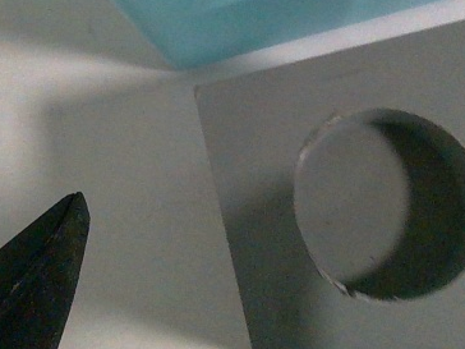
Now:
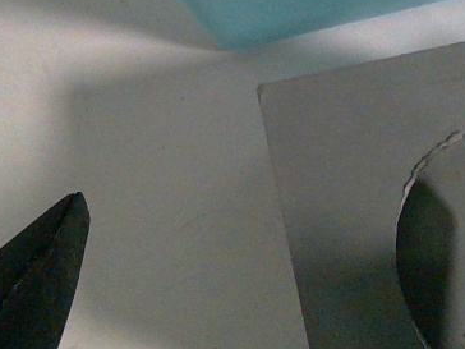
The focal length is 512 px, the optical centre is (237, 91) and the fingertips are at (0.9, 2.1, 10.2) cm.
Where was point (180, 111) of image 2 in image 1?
[140, 121]
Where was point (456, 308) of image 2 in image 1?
[345, 244]
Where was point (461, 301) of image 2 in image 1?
[348, 239]
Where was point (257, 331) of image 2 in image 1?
[208, 301]
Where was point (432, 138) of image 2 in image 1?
[318, 119]
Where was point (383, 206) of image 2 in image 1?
[285, 170]
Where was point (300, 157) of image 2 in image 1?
[224, 137]
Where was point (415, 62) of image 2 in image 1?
[307, 65]
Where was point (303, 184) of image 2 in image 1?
[228, 157]
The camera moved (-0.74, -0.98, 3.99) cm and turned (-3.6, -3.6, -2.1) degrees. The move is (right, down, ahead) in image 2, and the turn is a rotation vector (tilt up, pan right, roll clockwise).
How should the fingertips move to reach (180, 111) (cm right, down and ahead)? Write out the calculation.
In image 1: (140, 121)
Lens distortion: small
Corrected for the turn = (140, 121) rotated by (3.6, 3.6, 2.1) degrees = (173, 86)
Disparity in y = 86 − 111 = -25 px
Pixels from centre = 86 − 91 = -5 px
Depth = (focal length × move down − pixels from centre × move ahead) ÷ disparity = (512 × (-0.98) − (-5) × 3.99) ÷ (-25) = (-501.76 − (-19.95)) ÷ (-25) = -481.81 ÷ (-25) = 19.3 cm
Right of the camera = (x − centre x) × depth ÷ focal length = (180 − 237) × 19.3 ÷ 512 = -2.1 cm
Down from the camera = (y − centre y) × depth ÷ focal length = (111 − 91) × 19.3 ÷ 512 = 0.8 cm
Offset = (right, down, depth) − fingertips = (-2.1, 0.8, 19.3) − (0.9, 2.1, 10.2) = (-3.0, -1.3, 9.1) cm
Between the fingers? no
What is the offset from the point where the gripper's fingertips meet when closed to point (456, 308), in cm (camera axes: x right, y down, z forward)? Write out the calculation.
In image 1: (345, 244)
Lens distortion: small
Corrected for the turn = (345, 244) rotated by (3.6, 3.6, 2.1) degrees = (372, 216)
Disparity in y = 216 − 308 = -92 px
Pixels from centre = 216 − 91 = 125 px
Depth = (focal length × move down − pixels from centre × move ahead) ÷ disparity = (512 × (-0.98) − 125 × 3.99) ÷ (-92) = (-501.76 − 498.75) ÷ (-92) = -1000.51 ÷ (-92) = 10.9 cm
Right of the camera = (x − centre x) × depth ÷ focal length = (456 − 237) × 10.9 ÷ 512 = 4.7 cm
Down from the camera = (y − centre y) × depth ÷ focal length = (308 − 91) × 10.9 ÷ 512 = 4.6 cm
Offset = (right, down, depth) − fingertips = (4.7, 4.6, 10.9) − (0.9, 2.1, 10.2) = (3.8, 2.5, 0.7) cm
Between the fingers? no
